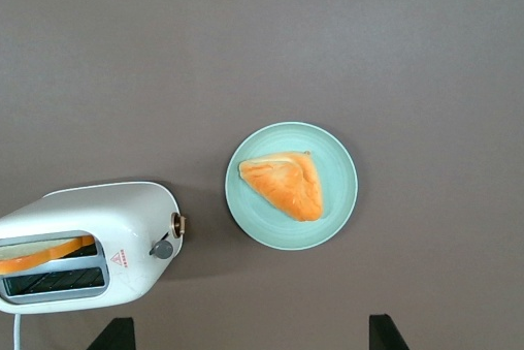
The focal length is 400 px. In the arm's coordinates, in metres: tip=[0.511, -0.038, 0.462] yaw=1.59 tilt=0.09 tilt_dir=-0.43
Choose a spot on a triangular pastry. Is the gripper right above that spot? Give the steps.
Triangular pastry: pixel (287, 187)
Spot straight below the gripper: (287, 149)
Error right in the picture ≈ 0.001 m
Error up in the picture ≈ -0.050 m
Picture right, in the arm's axes = (cos(yaw), sin(yaw)) = (cos(1.59), sin(1.59)) = (-0.019, 1.000)
Picture up, in the arm's axes = (-sin(yaw), cos(yaw)) = (-1.000, -0.019)
Move = error right × picture right + error up × picture up = 0.001 × (-0.019, 1.000) + (-0.050) × (-1.000, -0.019) = (0.050, 0.002) m
Goal = tip + move = (0.511, -0.038) + (0.050, 0.002) = (0.561, -0.036) m
Distance to move = √(0.050² + 0.002²) = 0.050 m
Lined up (within 0.02 m)? 0.050 ≥ 0.02, so no
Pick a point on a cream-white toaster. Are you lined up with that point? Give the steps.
Cream-white toaster: pixel (102, 222)
Spot straight below the gripper: (287, 149)
Error right in the picture ≈ -0.218 m
Error up in the picture ≈ -0.063 m
Picture right, in the arm's axes = (cos(yaw), sin(yaw)) = (cos(1.59), sin(1.59)) = (-0.019, 1.000)
Picture up, in the arm's axes = (-sin(yaw), cos(yaw)) = (-1.000, -0.019)
Move = error right × picture right + error up × picture up = -0.218 × (-0.019, 1.000) + (-0.063) × (-1.000, -0.019) = (0.067, -0.217) m
Goal = tip + move = (0.511, -0.038) + (0.067, -0.217) = (0.578, -0.255) m
Distance to move = √(0.067² + (-0.217)²) = 0.227 m
Lined up (within 0.02 m)? 0.227 ≥ 0.02, so no
